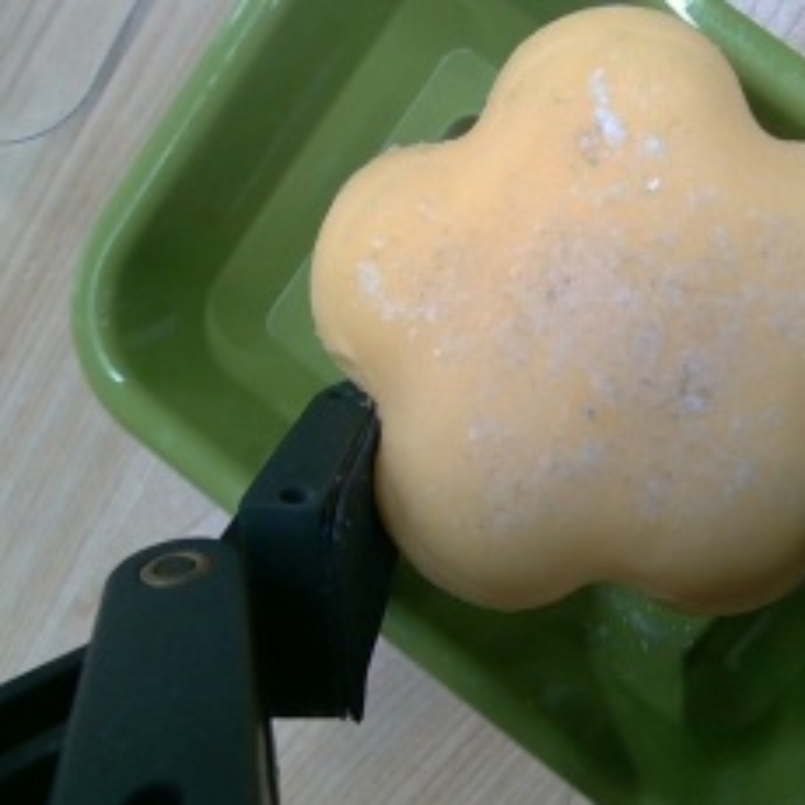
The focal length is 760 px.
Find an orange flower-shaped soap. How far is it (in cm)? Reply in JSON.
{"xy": [617, 299], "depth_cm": 7.3}
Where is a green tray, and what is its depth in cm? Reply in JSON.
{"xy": [180, 229], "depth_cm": 10.8}
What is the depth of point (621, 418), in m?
0.07
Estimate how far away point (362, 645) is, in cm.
7.9
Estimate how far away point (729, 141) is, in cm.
7.4
